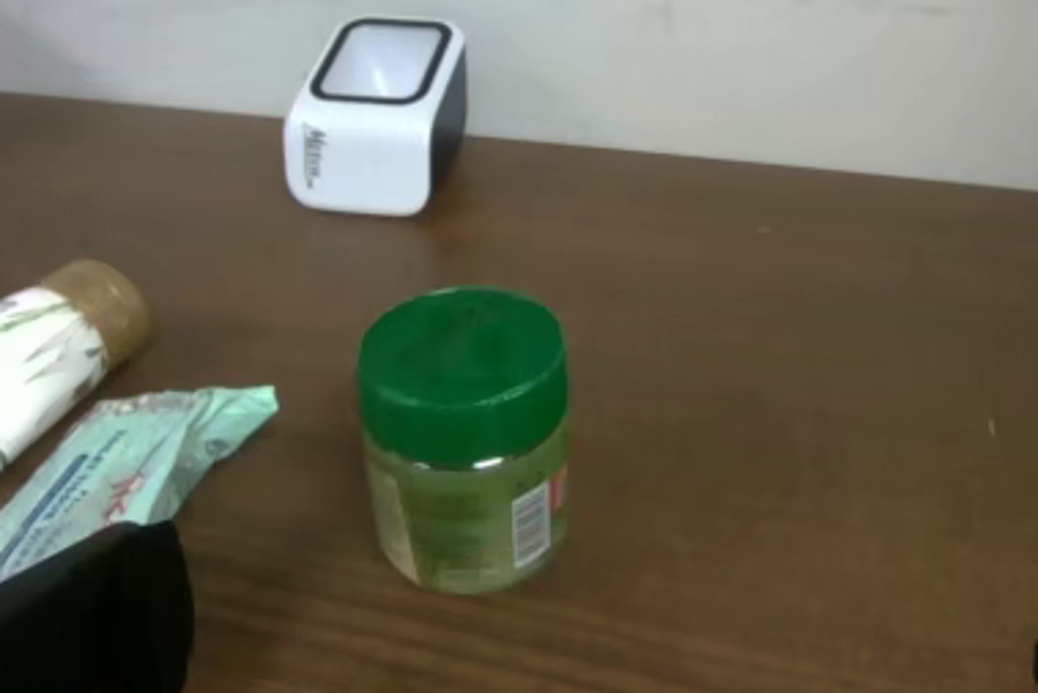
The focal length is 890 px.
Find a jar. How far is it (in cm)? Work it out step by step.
Location: (461, 371)
Endpoints: (461, 288), (461, 593)
Size in pixels = 593 - 288 = 305 px
Real size ≈ 10.1 cm
Depth = focal length × real size / size in pixels = 890 × 10.1 / 305 = 29.5 cm
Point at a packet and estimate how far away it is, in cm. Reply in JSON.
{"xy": [127, 467], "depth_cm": 29.5}
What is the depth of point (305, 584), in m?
0.303
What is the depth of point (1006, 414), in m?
0.390
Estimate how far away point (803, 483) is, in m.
0.351
